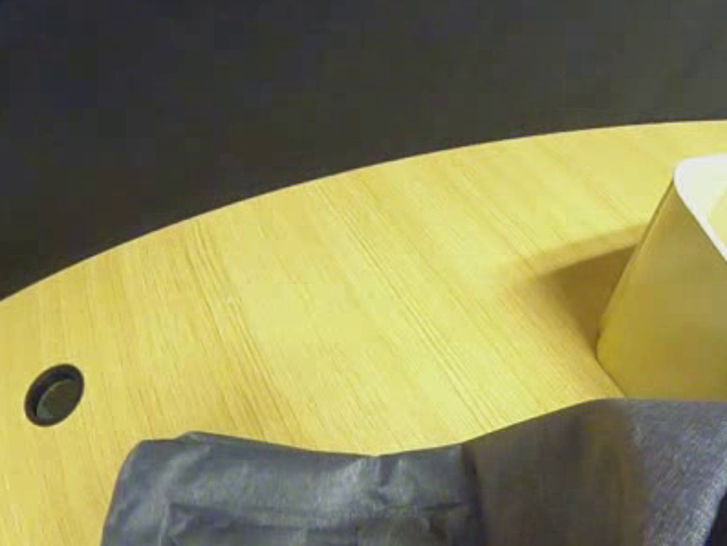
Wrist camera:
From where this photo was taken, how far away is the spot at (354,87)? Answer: About 20.8 inches.
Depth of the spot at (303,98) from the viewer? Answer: About 20.2 inches.
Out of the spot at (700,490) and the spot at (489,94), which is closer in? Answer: The spot at (700,490).
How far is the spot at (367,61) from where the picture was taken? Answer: About 20.0 inches.
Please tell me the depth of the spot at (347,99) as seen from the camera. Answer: About 21.2 inches.
